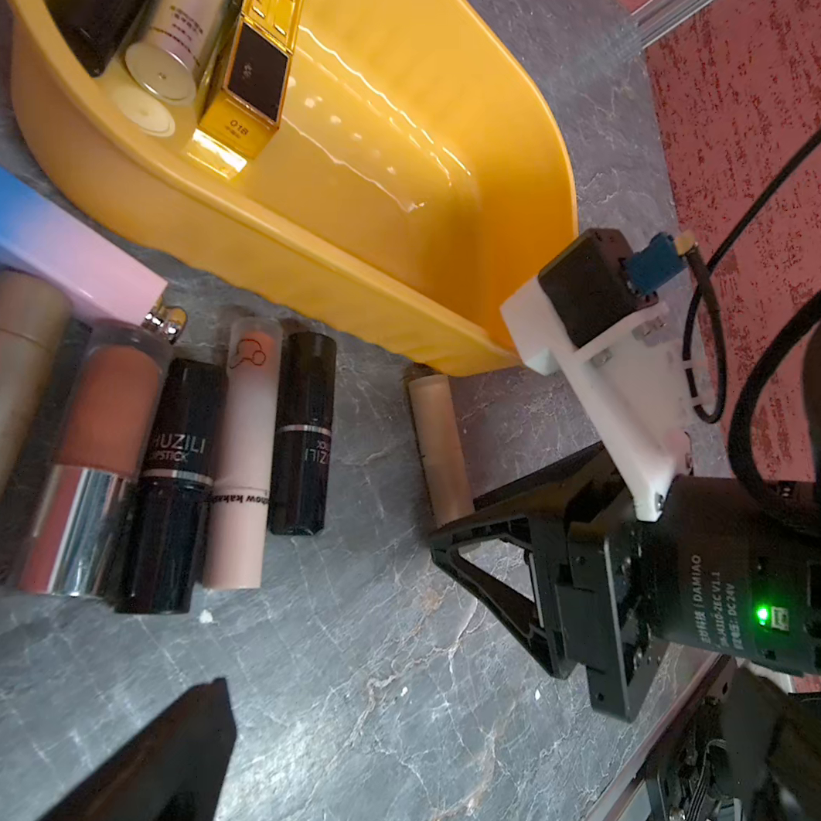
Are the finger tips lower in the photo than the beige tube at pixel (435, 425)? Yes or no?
Yes.
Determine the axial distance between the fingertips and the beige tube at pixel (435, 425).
Approx. 16.6 cm.
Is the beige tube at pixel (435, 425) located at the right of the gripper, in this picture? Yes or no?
No
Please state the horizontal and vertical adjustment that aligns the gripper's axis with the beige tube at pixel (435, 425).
Left by 2.2 cm, down by 3.5 cm.
